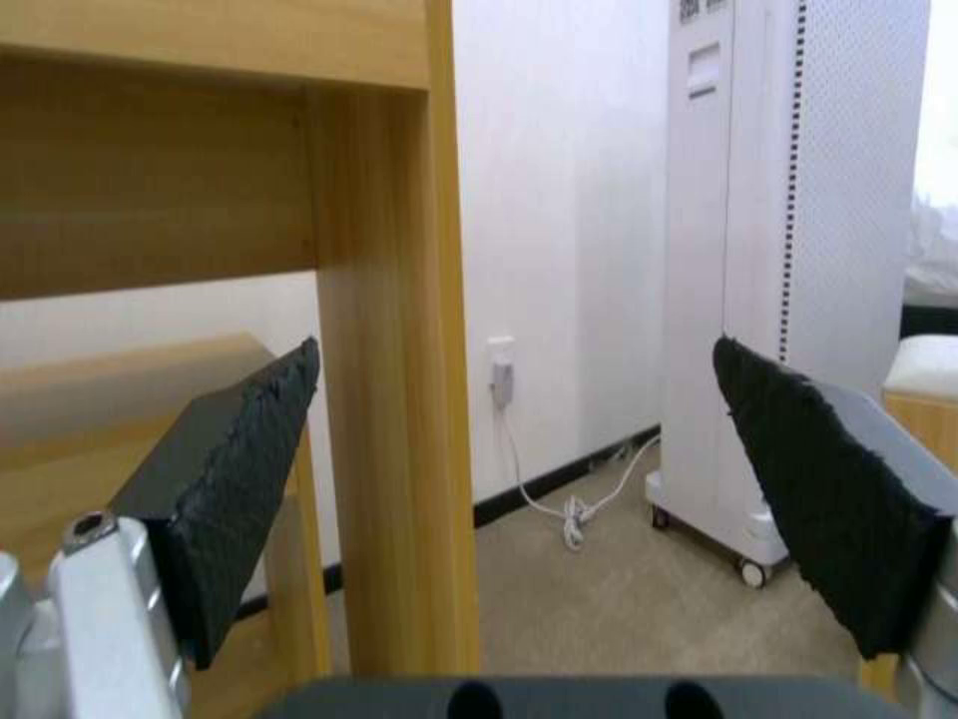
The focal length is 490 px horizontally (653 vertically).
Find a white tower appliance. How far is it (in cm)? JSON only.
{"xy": [798, 251], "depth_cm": 94.0}
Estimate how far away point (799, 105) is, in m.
0.880
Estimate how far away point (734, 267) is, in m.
1.005
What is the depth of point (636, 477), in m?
1.543
